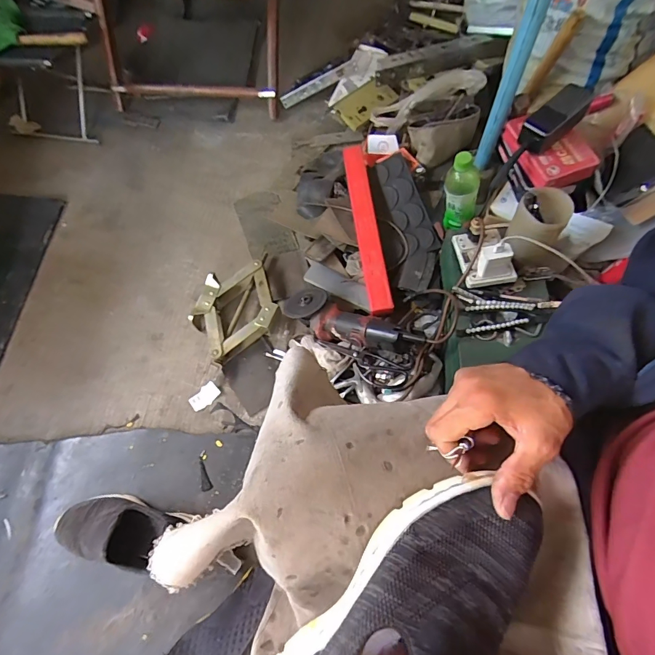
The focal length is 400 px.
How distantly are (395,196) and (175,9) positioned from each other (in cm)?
76.8

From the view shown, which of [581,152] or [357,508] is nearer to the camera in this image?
[357,508]

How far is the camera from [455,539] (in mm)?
294

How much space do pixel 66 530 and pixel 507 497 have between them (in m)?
0.699

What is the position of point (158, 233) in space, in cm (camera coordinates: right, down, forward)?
(-40.9, -22.9, 96.1)

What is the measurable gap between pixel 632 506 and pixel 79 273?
3.340 feet

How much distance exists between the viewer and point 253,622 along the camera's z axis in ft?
2.036

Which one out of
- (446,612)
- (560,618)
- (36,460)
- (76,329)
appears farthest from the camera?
(76,329)

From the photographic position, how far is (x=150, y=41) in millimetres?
1069

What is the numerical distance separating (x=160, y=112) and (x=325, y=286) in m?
0.670

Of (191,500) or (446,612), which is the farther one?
(191,500)

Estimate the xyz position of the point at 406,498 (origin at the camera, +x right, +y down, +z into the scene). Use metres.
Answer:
(0.064, 0.139, 0.322)

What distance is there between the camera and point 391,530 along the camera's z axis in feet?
1.013

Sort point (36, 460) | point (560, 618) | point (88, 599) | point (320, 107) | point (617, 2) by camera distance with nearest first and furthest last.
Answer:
point (560, 618) < point (617, 2) < point (88, 599) < point (36, 460) < point (320, 107)

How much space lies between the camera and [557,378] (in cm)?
31.0

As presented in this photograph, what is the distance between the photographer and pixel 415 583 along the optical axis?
28.0cm

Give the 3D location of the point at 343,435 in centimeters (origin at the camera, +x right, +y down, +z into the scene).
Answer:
(1.4, 9.5, 35.0)

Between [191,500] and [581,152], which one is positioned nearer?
[581,152]

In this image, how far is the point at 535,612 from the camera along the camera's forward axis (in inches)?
12.66

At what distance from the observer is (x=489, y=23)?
740 mm

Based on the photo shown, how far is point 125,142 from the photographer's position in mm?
1022

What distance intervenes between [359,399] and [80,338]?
2.023 feet

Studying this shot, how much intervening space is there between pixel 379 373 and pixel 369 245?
25.6 cm
